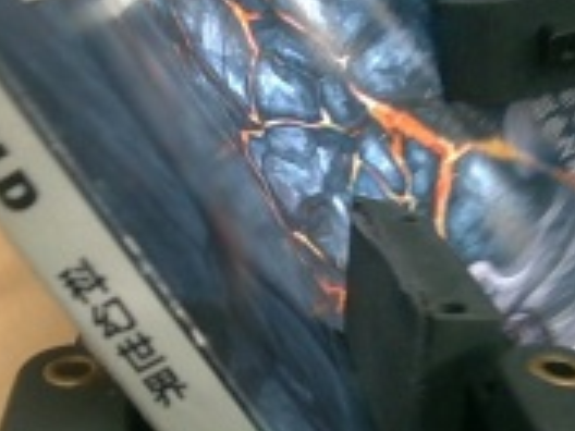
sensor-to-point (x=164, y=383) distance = 0.065 m
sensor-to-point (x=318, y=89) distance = 0.148 m
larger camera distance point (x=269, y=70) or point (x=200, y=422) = point (x=269, y=70)
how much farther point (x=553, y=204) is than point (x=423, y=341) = 0.091 m
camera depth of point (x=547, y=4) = 0.148 m
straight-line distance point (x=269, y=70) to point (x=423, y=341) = 0.080 m
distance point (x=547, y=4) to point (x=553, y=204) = 0.045 m
